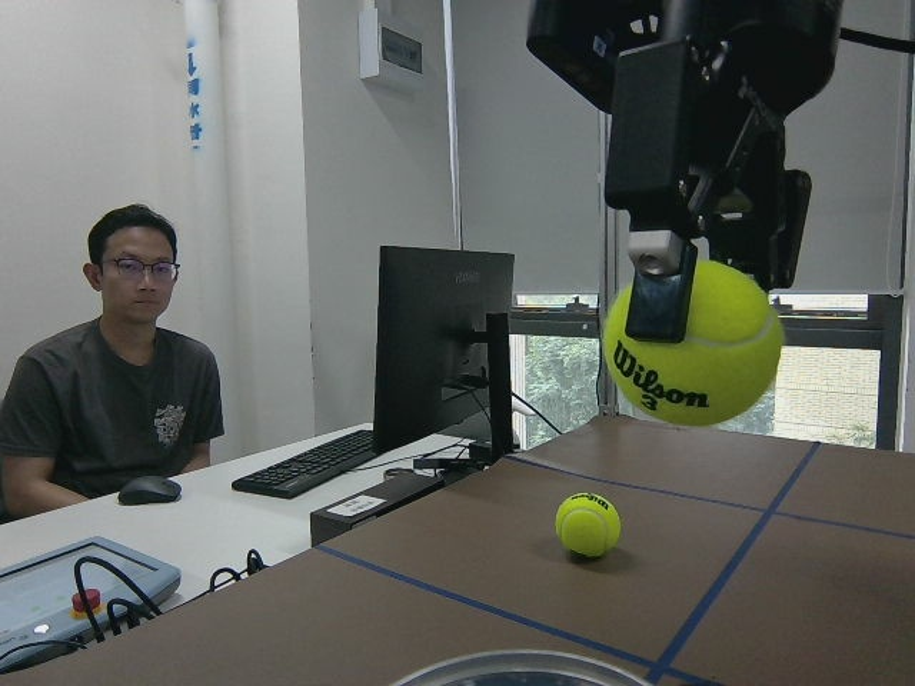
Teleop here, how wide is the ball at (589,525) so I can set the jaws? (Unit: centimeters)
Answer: around 6.9 cm
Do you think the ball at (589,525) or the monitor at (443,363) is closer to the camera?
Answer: the ball
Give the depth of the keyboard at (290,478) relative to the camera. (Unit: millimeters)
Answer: around 1258 mm
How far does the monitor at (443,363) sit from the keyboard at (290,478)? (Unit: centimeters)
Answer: around 37.9 cm
